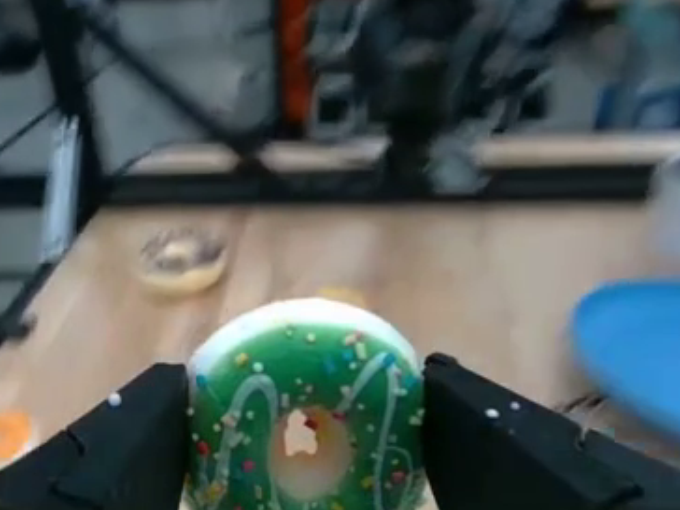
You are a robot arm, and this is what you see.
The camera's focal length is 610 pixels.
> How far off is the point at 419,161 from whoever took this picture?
67.2 cm
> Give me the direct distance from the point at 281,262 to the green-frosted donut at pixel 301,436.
49.6 cm
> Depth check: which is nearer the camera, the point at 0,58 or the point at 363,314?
the point at 363,314
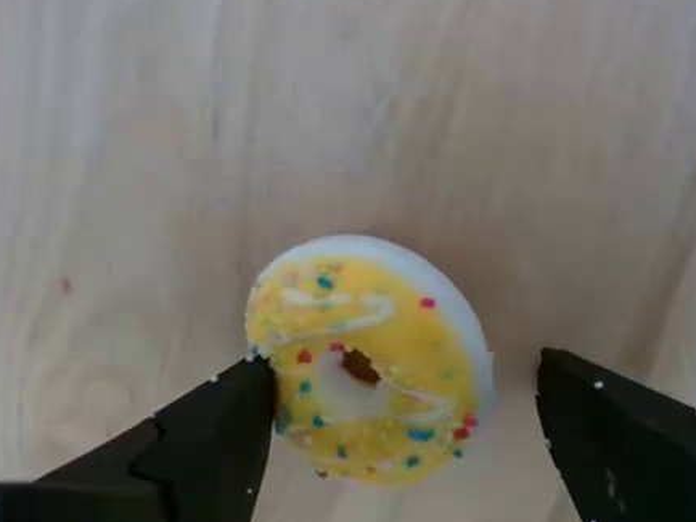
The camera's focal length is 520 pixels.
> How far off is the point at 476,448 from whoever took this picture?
11.7 cm
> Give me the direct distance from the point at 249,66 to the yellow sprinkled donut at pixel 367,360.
6.2 cm
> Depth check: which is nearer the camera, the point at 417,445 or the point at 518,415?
the point at 417,445
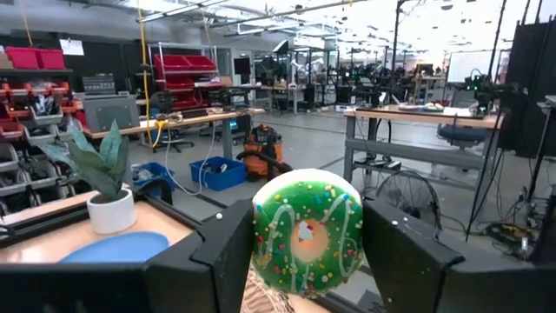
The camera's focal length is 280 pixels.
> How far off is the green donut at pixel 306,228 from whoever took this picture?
9.2 cm
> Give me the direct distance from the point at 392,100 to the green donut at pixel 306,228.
315.8 cm
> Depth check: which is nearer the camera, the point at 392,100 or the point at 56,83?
the point at 56,83
